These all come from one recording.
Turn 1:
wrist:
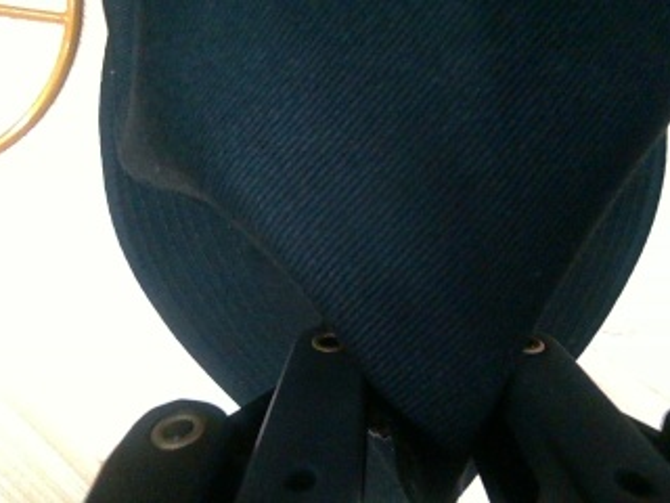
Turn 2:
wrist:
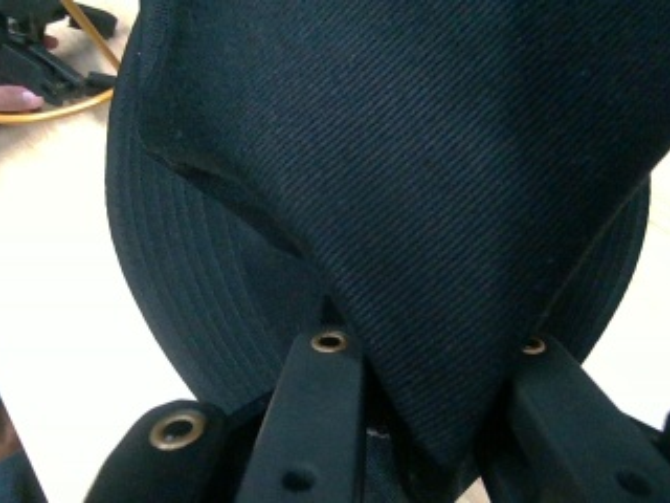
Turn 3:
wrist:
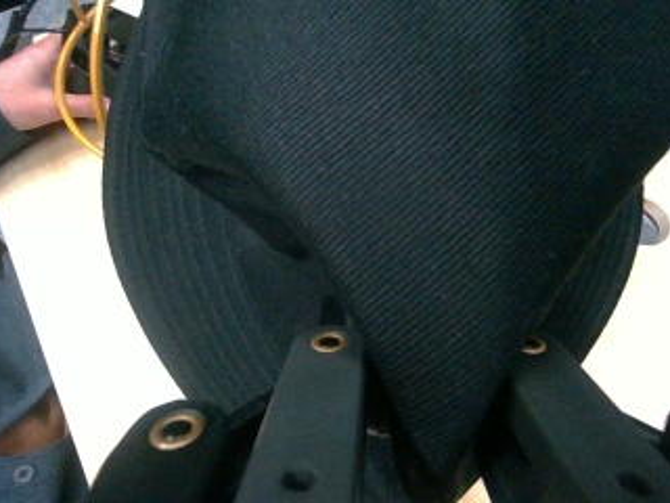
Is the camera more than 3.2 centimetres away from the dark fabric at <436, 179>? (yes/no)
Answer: yes
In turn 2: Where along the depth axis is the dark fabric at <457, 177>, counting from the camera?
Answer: roughly 6.8 centimetres
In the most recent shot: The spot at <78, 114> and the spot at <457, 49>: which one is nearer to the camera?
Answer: the spot at <457, 49>
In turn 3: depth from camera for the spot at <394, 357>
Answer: roughly 7.2 centimetres
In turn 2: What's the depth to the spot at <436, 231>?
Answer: roughly 6.9 centimetres
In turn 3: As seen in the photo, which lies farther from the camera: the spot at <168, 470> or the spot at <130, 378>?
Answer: the spot at <130, 378>
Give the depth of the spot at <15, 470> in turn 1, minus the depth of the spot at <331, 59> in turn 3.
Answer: 15.7 centimetres
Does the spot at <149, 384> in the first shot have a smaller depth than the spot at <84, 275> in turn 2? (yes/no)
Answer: yes
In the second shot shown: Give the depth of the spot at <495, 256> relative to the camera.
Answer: roughly 6.7 centimetres
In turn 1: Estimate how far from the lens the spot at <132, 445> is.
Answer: roughly 5.9 centimetres
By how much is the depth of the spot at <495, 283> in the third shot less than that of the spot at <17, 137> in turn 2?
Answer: 39.1 centimetres
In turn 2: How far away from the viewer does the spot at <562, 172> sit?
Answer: roughly 6.5 centimetres
